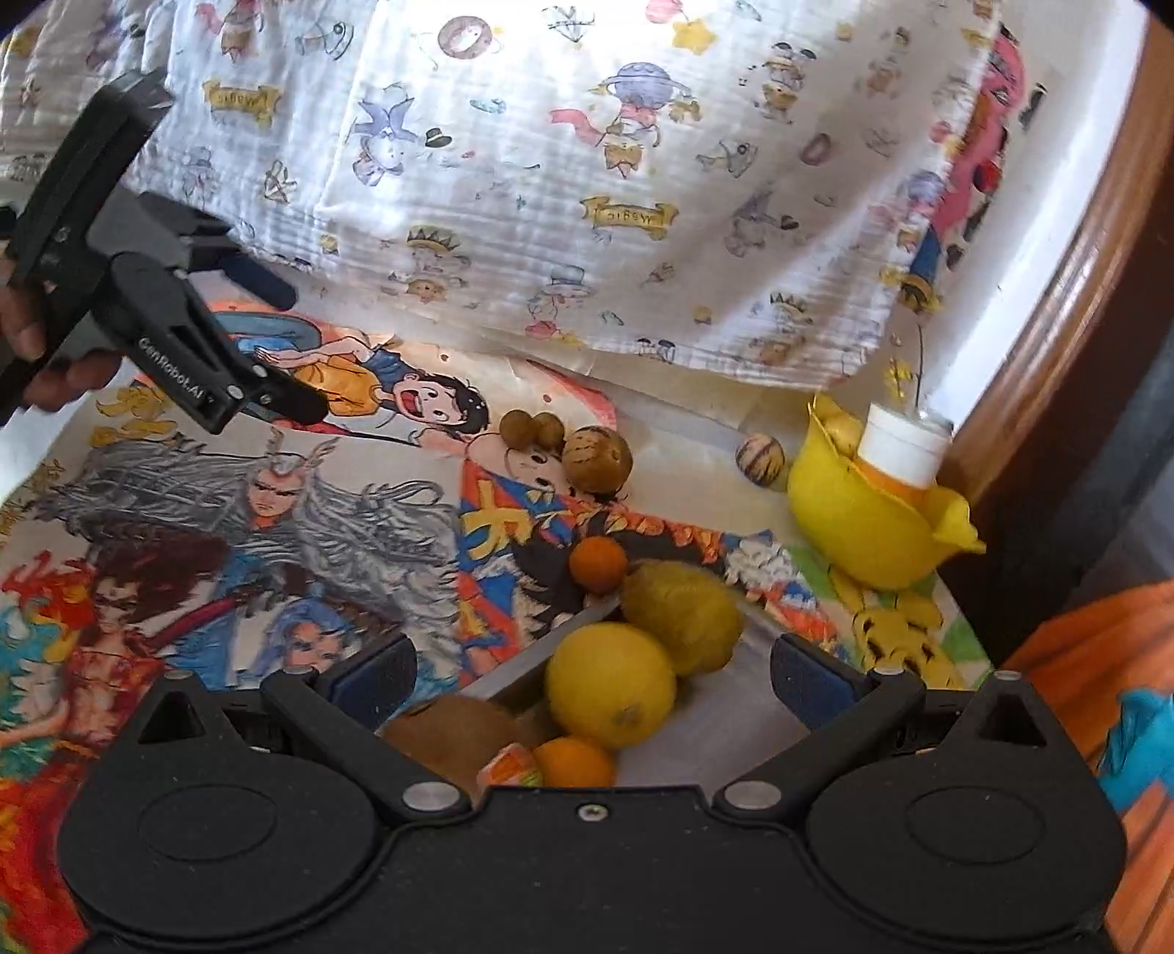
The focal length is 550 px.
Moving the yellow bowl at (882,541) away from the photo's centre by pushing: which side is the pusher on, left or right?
Left.
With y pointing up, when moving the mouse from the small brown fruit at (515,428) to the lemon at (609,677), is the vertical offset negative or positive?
Negative.
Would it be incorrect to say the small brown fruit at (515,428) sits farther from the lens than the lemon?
No.
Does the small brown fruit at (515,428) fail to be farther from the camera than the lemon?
No.
